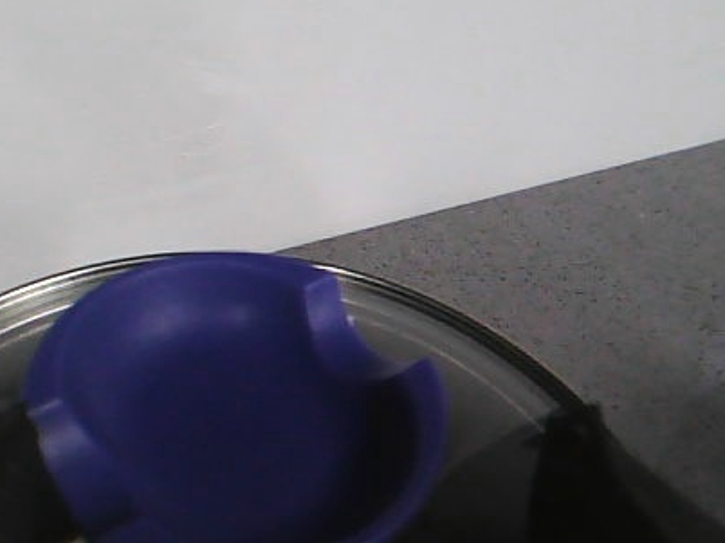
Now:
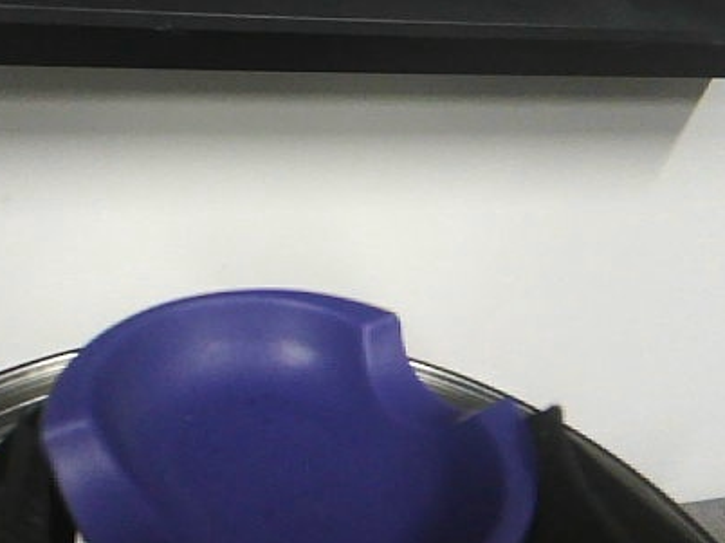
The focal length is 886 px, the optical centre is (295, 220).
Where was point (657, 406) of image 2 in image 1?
[421, 89]
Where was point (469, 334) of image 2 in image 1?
[174, 6]
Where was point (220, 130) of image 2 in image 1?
out of view
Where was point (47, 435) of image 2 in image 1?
on the gripper
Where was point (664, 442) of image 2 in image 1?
[431, 132]
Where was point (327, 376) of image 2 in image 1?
moved
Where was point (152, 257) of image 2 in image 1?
out of view
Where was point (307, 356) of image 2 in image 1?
moved
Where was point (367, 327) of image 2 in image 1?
moved
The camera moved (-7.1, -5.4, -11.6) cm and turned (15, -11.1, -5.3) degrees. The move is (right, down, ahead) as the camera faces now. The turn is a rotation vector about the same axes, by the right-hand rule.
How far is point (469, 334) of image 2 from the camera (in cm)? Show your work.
Same point in image 1: (174, 6)
Lens distortion: small
Without the rotation = (174, 6) rotated by (-15, 11.1, 5.3) degrees = (357, 241)
Shift in x = 357 - 469 = -112 px
Pixels from centre = 357 - 295 = 62 px
Depth = (focal length × move right - pixels from centre × move ahead) / shift = (886 × (-7.1) - 62 × (-11.6)) / (-112) = (-6290.6 - (-719.2)) / (-112) = -5571.4 / (-112) = 49.7 cm
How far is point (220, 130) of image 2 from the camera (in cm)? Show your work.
Same point in image 1: out of view, so can't triangulate
Estimated depth ≈ 42.1 cm
